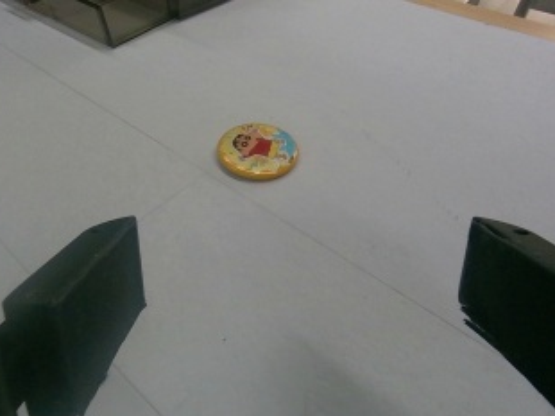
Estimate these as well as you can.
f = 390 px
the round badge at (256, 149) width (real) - 0.044 m
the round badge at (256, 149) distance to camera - 0.211 m
